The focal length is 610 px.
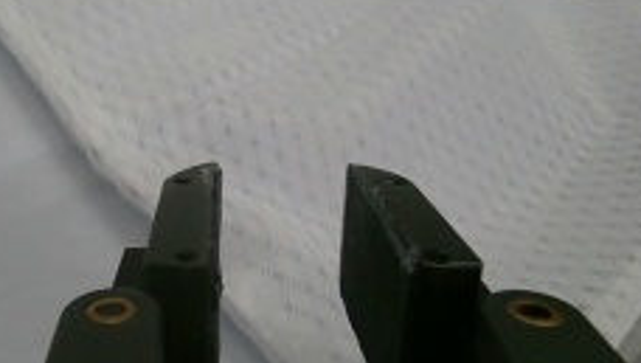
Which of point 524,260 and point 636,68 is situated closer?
point 524,260

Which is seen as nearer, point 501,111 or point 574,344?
point 574,344

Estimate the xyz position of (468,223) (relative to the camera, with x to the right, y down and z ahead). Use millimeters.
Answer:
(44, 13, 194)

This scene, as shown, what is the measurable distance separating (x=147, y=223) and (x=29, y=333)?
3.7cm

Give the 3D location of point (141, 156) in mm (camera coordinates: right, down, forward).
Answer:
(-45, -6, 148)

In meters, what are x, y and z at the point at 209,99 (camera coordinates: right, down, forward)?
(-0.030, -0.022, 0.163)

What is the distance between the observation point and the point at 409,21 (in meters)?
0.22

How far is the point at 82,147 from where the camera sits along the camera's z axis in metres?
0.14

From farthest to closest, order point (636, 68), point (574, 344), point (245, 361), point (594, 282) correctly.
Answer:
point (636, 68)
point (594, 282)
point (245, 361)
point (574, 344)

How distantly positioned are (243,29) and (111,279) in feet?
0.29

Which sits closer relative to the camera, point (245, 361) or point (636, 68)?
point (245, 361)

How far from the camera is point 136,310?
0.07m

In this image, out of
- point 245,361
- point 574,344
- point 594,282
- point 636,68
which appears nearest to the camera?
point 574,344

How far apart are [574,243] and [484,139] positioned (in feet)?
0.14

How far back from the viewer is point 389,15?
0.707 ft

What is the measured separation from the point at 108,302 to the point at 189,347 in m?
0.01

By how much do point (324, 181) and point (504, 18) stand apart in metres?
0.12

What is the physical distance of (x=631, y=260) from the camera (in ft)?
0.72

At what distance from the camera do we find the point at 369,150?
0.607ft

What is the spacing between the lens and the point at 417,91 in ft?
0.67

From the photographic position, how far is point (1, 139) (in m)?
0.13

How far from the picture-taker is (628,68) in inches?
10.79

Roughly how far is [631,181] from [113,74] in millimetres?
188
